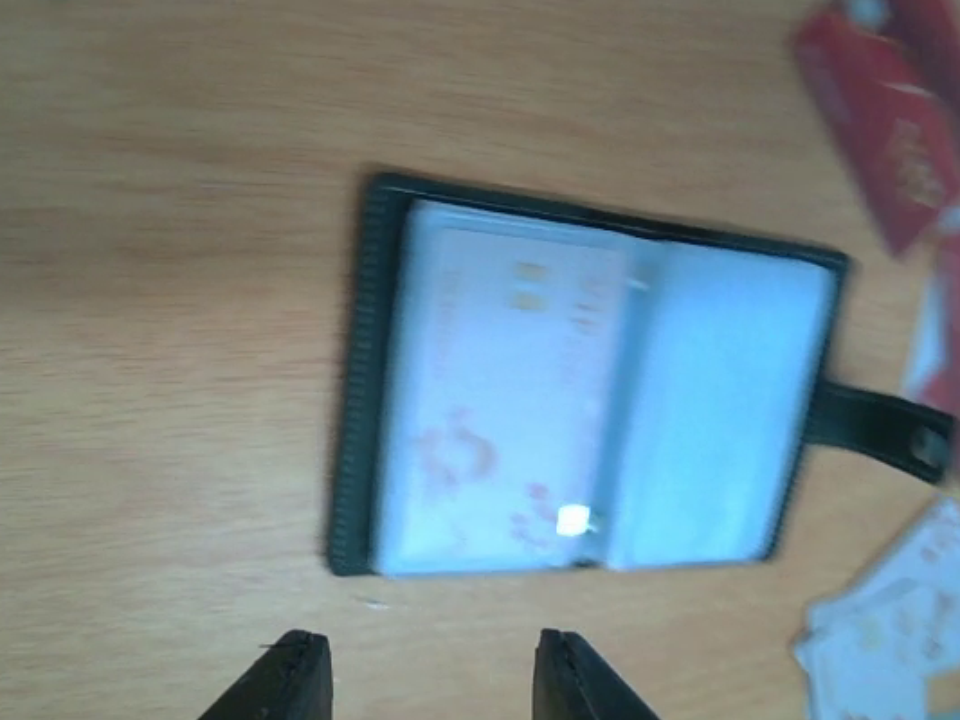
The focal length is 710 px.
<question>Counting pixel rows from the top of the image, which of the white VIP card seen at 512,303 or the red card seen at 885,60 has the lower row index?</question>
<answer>the red card</answer>
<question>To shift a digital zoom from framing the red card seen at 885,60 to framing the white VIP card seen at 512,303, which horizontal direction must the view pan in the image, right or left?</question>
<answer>left</answer>
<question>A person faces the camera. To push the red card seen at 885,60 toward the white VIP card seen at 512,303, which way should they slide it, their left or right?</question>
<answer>right</answer>
